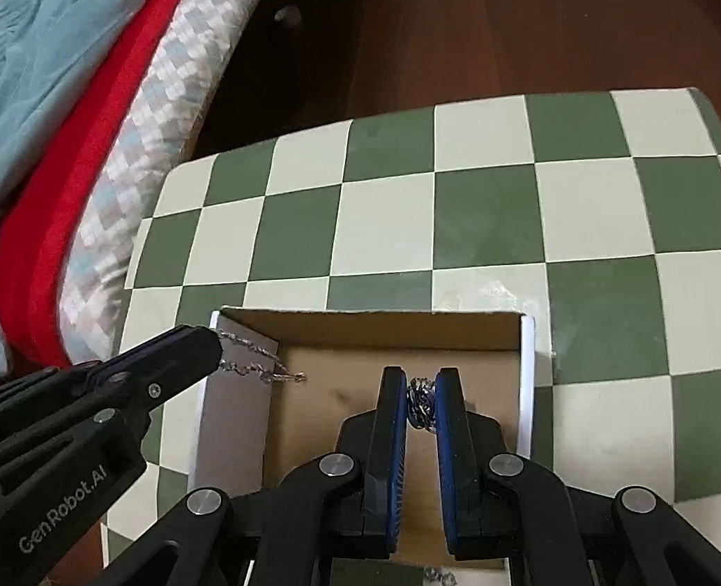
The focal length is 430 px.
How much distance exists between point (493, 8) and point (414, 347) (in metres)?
1.139

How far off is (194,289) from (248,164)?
12.9 cm

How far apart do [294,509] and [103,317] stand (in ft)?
1.448

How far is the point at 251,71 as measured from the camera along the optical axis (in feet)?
4.021

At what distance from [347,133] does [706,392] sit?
343mm

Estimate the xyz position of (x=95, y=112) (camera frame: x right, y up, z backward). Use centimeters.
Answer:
(-40.3, 25.4, -50.9)

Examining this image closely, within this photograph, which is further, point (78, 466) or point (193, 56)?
point (193, 56)

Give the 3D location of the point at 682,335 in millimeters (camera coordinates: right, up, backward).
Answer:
(196, -29, -211)

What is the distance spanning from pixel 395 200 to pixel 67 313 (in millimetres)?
385

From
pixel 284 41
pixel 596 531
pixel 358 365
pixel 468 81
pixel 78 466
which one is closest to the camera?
pixel 596 531

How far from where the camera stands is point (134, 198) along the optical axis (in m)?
0.473

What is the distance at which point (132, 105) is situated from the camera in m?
0.513

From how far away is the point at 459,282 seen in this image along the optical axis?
10.98 inches

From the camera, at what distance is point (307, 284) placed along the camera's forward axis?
1.055ft

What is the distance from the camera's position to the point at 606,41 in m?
0.811

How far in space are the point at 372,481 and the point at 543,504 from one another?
0.032 m

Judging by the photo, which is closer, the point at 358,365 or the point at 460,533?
the point at 460,533

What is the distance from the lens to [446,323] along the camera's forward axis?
21.5cm

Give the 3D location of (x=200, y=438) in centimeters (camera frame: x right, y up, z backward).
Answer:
(-9.5, -8.4, -22.9)

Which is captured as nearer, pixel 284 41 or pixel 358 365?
pixel 358 365

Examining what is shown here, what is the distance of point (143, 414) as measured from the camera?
0.121 metres

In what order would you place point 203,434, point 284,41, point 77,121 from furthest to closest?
point 284,41, point 77,121, point 203,434

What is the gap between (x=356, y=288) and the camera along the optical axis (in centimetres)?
30.5
